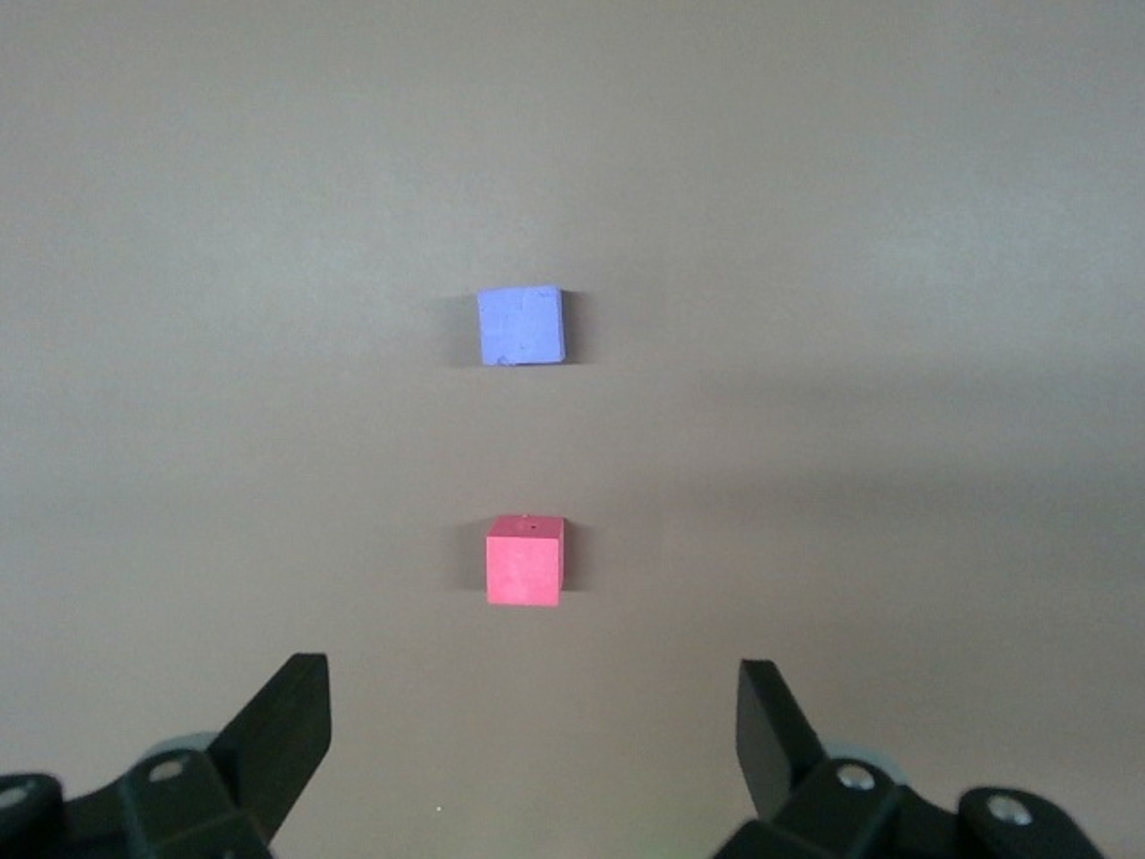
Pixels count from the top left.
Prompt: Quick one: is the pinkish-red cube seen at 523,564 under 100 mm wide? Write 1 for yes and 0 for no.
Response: 1

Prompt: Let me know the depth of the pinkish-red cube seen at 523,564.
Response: approximately 57.3 cm

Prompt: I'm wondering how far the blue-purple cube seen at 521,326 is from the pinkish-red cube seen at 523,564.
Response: approximately 19.4 cm

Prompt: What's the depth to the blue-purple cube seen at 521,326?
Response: approximately 53.9 cm

